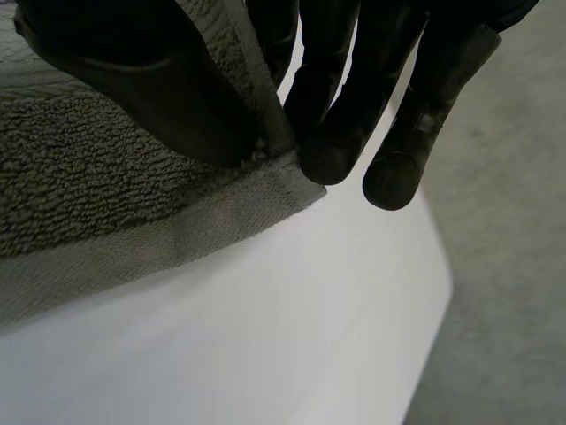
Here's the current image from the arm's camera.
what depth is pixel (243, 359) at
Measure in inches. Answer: 8.6 inches.
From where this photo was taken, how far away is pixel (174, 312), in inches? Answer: 7.4 inches.
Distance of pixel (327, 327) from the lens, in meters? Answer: 0.296 meters.
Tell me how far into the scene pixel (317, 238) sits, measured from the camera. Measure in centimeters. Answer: 31.1 centimeters.
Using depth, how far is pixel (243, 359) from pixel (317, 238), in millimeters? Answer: 128 millimeters.
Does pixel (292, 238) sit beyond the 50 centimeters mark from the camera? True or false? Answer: False.
